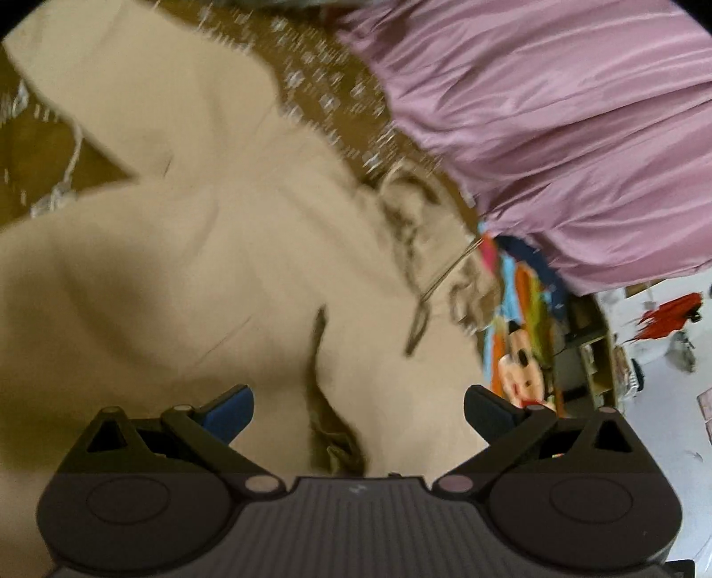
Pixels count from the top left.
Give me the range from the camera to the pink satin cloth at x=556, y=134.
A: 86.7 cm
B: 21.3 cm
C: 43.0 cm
A
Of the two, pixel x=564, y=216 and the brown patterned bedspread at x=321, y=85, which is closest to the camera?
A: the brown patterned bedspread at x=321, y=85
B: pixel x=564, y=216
A
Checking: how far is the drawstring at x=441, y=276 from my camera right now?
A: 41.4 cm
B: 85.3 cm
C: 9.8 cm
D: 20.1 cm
A
